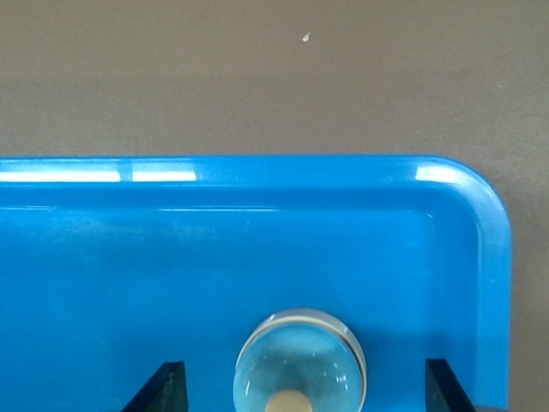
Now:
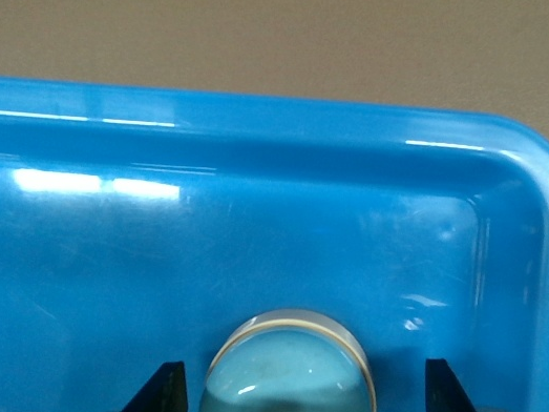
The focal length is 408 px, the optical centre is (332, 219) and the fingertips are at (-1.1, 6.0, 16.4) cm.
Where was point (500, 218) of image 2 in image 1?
[451, 229]
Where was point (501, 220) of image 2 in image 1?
[452, 231]
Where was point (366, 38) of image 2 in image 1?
[341, 94]
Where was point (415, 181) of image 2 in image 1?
[384, 205]
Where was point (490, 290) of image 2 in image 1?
[447, 283]
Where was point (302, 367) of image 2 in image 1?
[307, 352]
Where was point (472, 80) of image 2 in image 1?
[426, 120]
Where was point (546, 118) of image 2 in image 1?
[487, 145]
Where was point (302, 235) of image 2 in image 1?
[302, 251]
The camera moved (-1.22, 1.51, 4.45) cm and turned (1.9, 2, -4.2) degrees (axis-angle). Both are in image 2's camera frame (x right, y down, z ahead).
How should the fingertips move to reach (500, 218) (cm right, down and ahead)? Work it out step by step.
Same point in image 1: (451, 229)
Lens distortion: small
Without the rotation = (451, 229) rotated by (-1.9, -2, 4.2) degrees = (434, 250)
Shift in x = 434 - 500 = -66 px
Pixels from centre = 434 - 332 = 102 px
Depth = (focal length * move right - pixels from centre * move ahead) / shift = (408 * (-1.22) - 102 * 4.45) / (-66) = (-497.76 - 453.9) / (-66) = -951.66 / (-66) = 14.4 cm
Right of the camera = (x - centre x) * depth / focal length = (500 - 332) * 14.4 / 408 = 5.9 cm
Down from the camera = (y - centre y) * depth / focal length = (218 - 219) * 14.4 / 408 = 0.0 cm
Offset = (right, down, depth) - fingertips = (5.9, 0.0, 14.4) - (-1.1, 6.0, 16.4) = (7.0, -6.0, -2.0) cm
Would the fingertips close on that exact spot? no
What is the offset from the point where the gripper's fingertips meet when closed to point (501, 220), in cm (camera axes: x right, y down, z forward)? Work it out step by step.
Same point in image 1: (452, 231)
Lens distortion: small
Without the rotation = (452, 231) rotated by (-1.9, -2, 4.2) degrees = (435, 253)
Shift in x = 435 - 501 = -66 px
Pixels from centre = 435 - 332 = 103 px
Depth = (focal length * move right - pixels from centre * move ahead) / shift = (408 * (-1.22) - 103 * 4.45) / (-66) = (-497.76 - 458.35) / (-66) = -956.11 / (-66) = 14.5 cm
Right of the camera = (x - centre x) * depth / focal length = (501 - 332) * 14.5 / 408 = 6.0 cm
Down from the camera = (y - centre y) * depth / focal length = (220 - 219) * 14.5 / 408 = 0.0 cm
Offset = (right, down, depth) - fingertips = (6.0, 0.0, 14.5) - (-1.1, 6.0, 16.4) = (7.1, -6.0, -1.9) cm
Would the fingertips close on that exact spot? no
